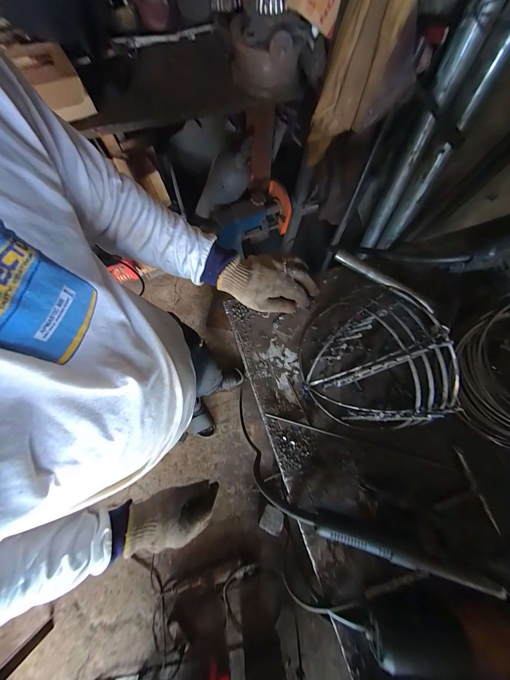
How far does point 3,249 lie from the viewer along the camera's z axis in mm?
139

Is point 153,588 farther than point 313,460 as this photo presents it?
Yes

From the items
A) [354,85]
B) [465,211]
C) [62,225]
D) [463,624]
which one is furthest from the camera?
[465,211]

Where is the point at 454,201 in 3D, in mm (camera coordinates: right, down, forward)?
(728, -504, 837)

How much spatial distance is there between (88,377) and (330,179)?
107.2 centimetres

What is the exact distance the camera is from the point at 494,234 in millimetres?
394

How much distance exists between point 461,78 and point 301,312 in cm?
90.1

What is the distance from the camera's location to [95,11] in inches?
29.75

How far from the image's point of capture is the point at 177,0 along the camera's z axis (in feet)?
2.595

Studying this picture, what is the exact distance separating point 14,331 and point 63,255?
6.6 cm

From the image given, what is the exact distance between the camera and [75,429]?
0.213m

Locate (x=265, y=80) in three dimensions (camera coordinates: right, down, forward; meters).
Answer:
(0.034, -0.859, 0.759)

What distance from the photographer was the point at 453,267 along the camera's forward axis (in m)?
0.419

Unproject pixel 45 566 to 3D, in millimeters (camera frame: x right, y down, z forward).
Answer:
(-252, 273, 276)

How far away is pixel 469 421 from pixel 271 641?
1234mm

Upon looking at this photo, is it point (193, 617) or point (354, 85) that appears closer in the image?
point (354, 85)

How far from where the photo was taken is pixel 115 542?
1.079 ft

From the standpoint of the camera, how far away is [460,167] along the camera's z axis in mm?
797

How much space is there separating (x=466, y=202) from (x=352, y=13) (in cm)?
65.2

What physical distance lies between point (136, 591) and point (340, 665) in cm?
91.5

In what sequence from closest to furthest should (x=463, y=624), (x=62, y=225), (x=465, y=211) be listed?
(x=62, y=225) < (x=463, y=624) < (x=465, y=211)

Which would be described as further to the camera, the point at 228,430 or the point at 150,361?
the point at 228,430

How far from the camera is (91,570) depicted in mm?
308
